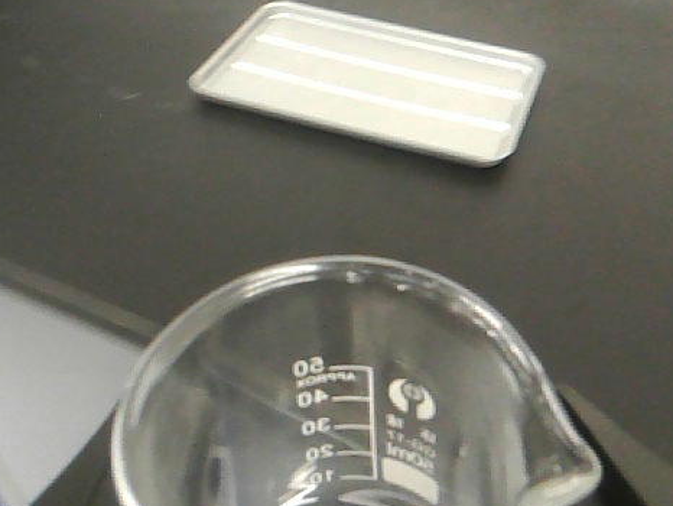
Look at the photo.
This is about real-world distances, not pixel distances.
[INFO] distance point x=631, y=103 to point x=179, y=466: 51.6 centimetres
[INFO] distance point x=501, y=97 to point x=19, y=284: 35.0 centimetres
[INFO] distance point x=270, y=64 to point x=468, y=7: 19.7 centimetres
